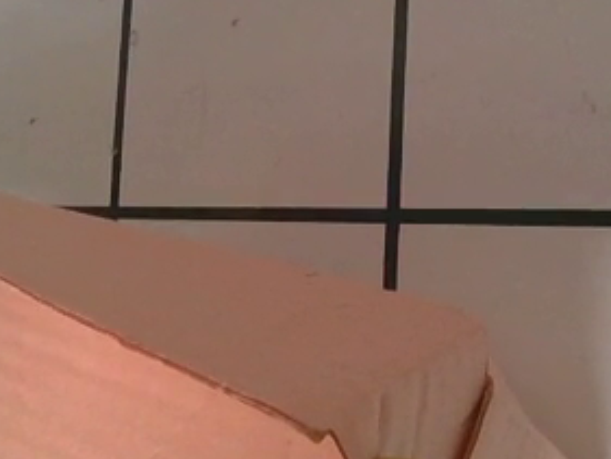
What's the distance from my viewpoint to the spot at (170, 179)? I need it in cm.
26.5 cm, roughly.
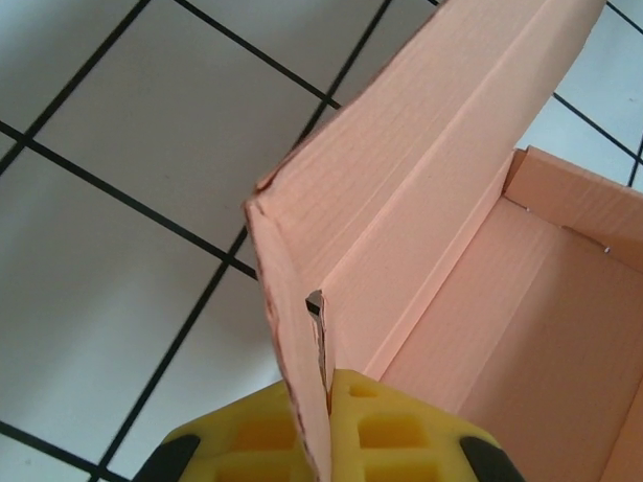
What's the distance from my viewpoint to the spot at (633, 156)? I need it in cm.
28.1 cm, roughly.
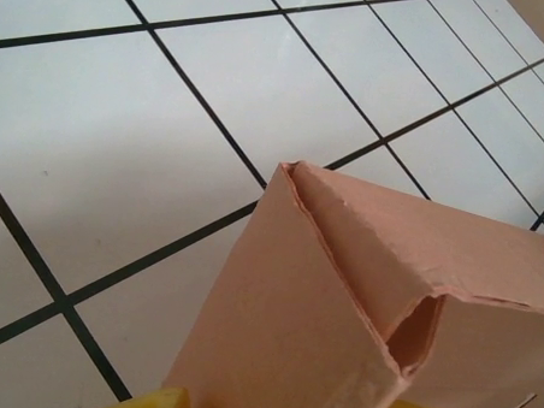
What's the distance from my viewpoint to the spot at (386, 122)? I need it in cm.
29.2 cm, roughly.
